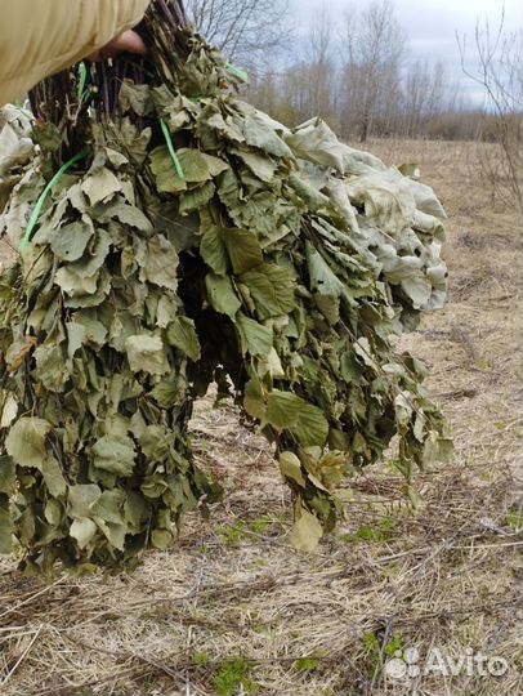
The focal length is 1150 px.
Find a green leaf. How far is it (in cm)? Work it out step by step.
Pixel: (170, 174)
Edges: (151, 168), (209, 169)
Apparent size = √((209 - 151)² + (169 - 168)²) = 58 px
Real size ≈ 5.3 cm
Depth = focal length × real size / apparent size = 1150 × 5.3 / 58 = 105.1 cm
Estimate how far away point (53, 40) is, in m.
0.813
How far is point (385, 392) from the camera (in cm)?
121.7
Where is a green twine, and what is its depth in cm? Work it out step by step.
Pixel: (45, 197)
Edges: (21, 249), (85, 148)
Apparent size = √((85 - 21)² + (249 - 148)²) = 120 px
Real size ≈ 11.3 cm
Depth = focal length × real size / apparent size = 1150 × 11.3 / 120 = 108.3 cm
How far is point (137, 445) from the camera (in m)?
1.084
